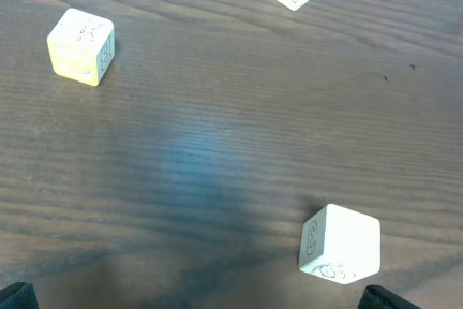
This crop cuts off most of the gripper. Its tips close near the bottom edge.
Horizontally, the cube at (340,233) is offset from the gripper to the right.
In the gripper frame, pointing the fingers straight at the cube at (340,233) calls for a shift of 0.074m right and 0.028m down.
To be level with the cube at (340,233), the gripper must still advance 0.074m.
